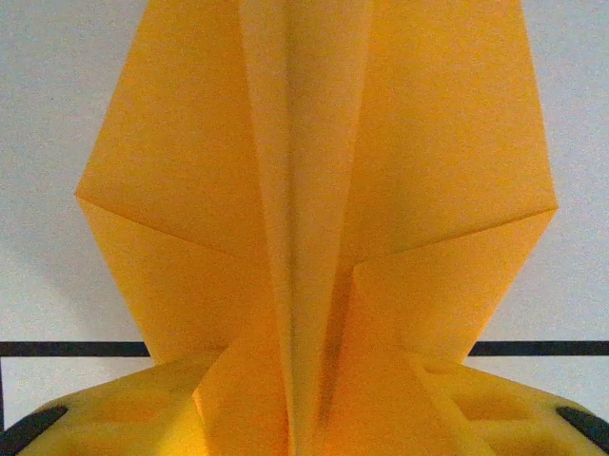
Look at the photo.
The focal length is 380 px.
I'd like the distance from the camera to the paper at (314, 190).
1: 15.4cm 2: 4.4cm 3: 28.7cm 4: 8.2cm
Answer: 4
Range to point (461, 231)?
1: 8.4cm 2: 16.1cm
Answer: 1
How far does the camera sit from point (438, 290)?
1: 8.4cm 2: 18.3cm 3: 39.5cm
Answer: 1
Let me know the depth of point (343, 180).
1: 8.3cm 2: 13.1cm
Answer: 1
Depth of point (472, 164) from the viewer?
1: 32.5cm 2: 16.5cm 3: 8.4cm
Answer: 3
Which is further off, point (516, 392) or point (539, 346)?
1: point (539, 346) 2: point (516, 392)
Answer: 1
